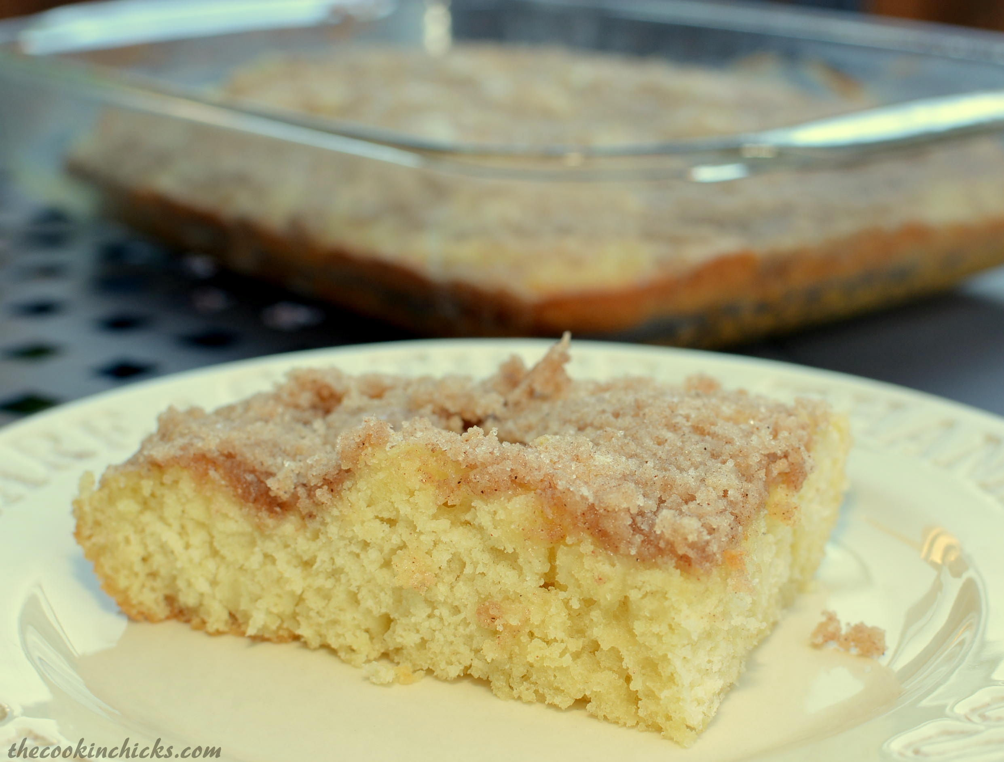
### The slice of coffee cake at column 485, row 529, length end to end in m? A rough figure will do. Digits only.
0.09

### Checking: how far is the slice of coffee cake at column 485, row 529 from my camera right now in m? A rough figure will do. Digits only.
0.19

